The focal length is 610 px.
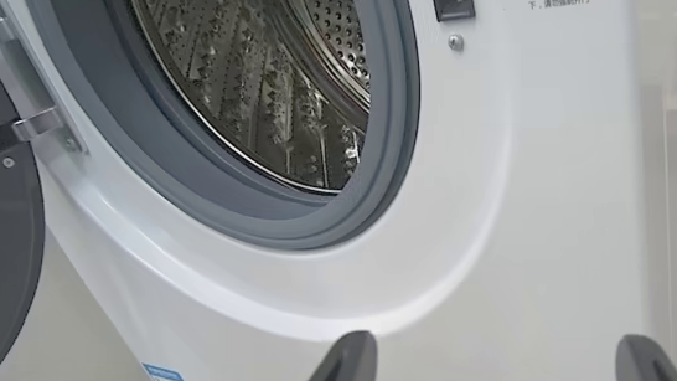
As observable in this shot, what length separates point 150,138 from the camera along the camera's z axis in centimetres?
54.5

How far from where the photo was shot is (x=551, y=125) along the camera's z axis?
0.957 ft

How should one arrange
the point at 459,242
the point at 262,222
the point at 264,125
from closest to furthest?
the point at 459,242, the point at 262,222, the point at 264,125

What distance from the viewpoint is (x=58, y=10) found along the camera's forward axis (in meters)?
0.505

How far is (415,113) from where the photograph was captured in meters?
0.363

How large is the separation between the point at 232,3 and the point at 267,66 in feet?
0.213

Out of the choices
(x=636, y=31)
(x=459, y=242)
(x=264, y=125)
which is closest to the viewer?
(x=636, y=31)

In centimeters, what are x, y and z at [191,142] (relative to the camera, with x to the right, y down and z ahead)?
(-12.1, -4.0, 56.9)

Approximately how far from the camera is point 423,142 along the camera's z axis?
0.366 metres

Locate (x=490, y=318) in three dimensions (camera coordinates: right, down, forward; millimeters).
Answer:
(97, 82, 381)

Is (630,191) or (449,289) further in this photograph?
(449,289)

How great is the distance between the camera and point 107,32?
54.3 centimetres

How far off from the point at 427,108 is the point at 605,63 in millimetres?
115

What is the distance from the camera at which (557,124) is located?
0.289 m

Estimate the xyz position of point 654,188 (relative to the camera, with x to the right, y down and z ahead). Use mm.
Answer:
(158, -3, 288)

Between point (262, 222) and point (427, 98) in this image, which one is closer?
point (427, 98)

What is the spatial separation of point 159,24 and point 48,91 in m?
0.103

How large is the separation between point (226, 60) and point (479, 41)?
1.125 feet

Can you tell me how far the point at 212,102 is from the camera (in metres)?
0.593

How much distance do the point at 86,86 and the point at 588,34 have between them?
15.74 inches

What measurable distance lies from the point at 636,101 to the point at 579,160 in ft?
0.137

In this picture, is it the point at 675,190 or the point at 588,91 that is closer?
the point at 588,91

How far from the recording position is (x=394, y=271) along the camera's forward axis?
43.7 cm
